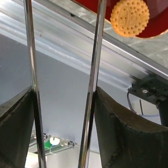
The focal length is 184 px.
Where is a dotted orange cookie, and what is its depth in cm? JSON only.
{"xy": [130, 15], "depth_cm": 21.9}
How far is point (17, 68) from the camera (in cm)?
36.7
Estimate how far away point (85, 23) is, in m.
0.27
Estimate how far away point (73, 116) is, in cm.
52.3
